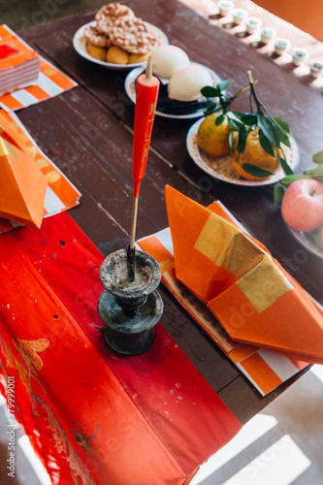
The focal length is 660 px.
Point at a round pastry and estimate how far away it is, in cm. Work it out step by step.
Location: (189, 82)
Edge pixels: (168, 94), (209, 72)
Size in pixels = √((209 − 168)² + (94 − 72)²) = 47 px
Physical size ≈ 7.4 cm
Distance from the camera = focal length × physical size / size in pixels = 660 × 7.4 / 47 = 103.9 cm
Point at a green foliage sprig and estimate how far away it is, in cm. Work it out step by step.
Location: (249, 123)
Edge pixels: (216, 85), (292, 173)
Size in pixels = √((292 − 216)² + (173 − 85)²) = 116 px
Physical size ≈ 15.8 cm
Distance from the camera = focal length × physical size / size in pixels = 660 × 15.8 / 116 = 89.9 cm
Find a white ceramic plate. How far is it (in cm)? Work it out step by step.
Location: (252, 183)
Edge pixels: (188, 152), (294, 169)
Size in pixels = √((294 − 188)² + (169 − 152)²) = 107 px
Physical size ≈ 15.8 cm
Distance from the camera = focal length × physical size / size in pixels = 660 × 15.8 / 107 = 97.5 cm
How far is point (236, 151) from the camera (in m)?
0.93
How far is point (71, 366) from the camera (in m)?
0.75
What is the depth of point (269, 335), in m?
0.74
